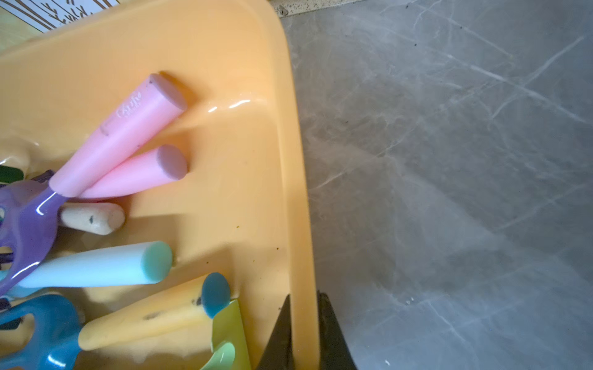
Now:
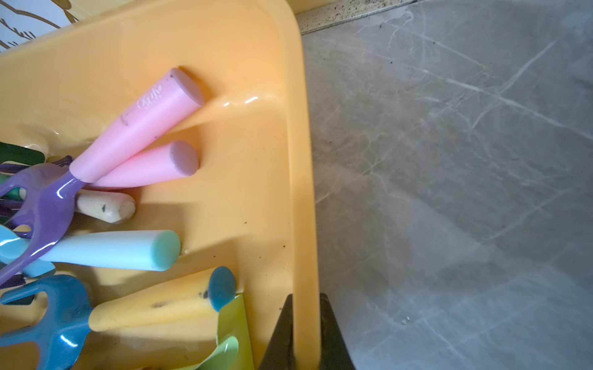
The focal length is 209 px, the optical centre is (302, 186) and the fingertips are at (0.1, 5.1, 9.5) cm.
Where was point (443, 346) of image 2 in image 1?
[444, 328]
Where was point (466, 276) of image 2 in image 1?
[473, 262]
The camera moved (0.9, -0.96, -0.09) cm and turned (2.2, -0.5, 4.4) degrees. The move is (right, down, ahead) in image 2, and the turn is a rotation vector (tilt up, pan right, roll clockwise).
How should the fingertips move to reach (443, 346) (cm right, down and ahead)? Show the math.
In image 1: (444, 328)
Lens distortion: small
With the camera's turn undone = (444, 328) rotated by (-2.2, 0.5, -4.4) degrees = (462, 329)
Disparity in x = 462 - 443 = 19 px
Pixels from centre = 462 - 302 = 160 px
Depth = (focal length · move right - pixels from centre · move ahead) / disparity = (209 · 0.9 - 160 · (-0.09)) / 19 = (188.1 - (-14.4)) / 19 = 202.5 / 19 = 10.7 cm
Right of the camera ≈ 7.3 cm
Down from the camera ≈ 7.7 cm
From the fingertips = (right, down, depth) - fingertips = (7.3, 7.7, 10.7) - (0.1, 5.1, 9.5) = (7.2, 2.6, 1.2) cm
Between the fingers? no
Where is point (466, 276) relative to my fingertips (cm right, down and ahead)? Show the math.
In image 1: (473, 262)
Lens distortion: small
With the camera's turn undone = (473, 262) rotated by (-2.2, 0.5, -4.4) degrees = (484, 258)
Disparity in x = 484 - 466 = 18 px
Pixels from centre = 484 - 302 = 182 px
Depth = (focal length · move right - pixels from centre · move ahead) / disparity = (209 · 0.9 - 182 · (-0.09)) / 18 = (188.1 - (-16.38)) / 18 = 204.48 / 18 = 11.4 cm
Right of the camera ≈ 9.0 cm
Down from the camera ≈ 4.6 cm
From the fingertips = (right, down, depth) - fingertips = (9.0, 4.6, 11.4) - (0.1, 5.1, 9.5) = (8.9, -0.5, 1.9) cm
Between the fingers? no
